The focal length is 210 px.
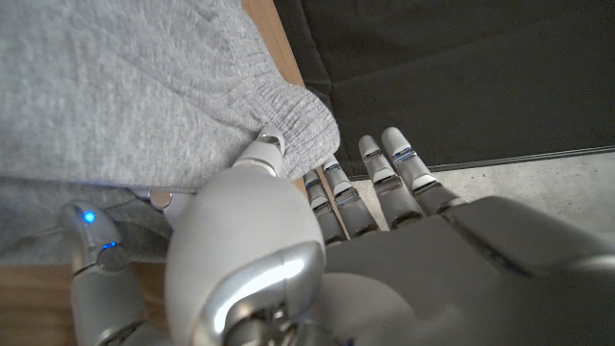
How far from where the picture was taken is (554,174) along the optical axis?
67.3 cm

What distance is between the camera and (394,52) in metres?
0.433

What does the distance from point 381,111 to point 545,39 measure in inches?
11.60

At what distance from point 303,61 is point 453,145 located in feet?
1.555

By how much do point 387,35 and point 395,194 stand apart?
414 millimetres

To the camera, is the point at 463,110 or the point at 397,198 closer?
the point at 397,198

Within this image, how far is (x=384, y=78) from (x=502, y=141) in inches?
15.17

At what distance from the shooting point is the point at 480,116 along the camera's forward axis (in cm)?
52.3

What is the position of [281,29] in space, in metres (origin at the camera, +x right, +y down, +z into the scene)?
(-0.053, -0.275, 0.413)

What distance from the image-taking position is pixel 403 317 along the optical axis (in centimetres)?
4.9

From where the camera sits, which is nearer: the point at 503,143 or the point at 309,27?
the point at 309,27

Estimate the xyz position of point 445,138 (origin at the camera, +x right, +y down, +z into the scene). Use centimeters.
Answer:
(38.3, -11.4, 59.5)

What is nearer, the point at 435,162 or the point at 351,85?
the point at 351,85

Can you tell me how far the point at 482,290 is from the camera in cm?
4.9

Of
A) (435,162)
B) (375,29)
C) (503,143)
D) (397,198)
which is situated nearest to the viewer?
(397,198)

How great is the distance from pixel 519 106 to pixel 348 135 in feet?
1.291

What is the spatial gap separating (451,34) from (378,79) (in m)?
0.143

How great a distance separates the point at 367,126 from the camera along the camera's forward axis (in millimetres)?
598

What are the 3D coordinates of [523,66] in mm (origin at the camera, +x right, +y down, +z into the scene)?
(422, -211, 418)

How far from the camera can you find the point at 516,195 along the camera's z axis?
693 mm

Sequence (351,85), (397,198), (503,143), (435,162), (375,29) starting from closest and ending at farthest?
(397,198) → (375,29) → (351,85) → (503,143) → (435,162)

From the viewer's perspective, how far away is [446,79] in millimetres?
460

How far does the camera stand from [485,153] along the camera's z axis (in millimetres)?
622
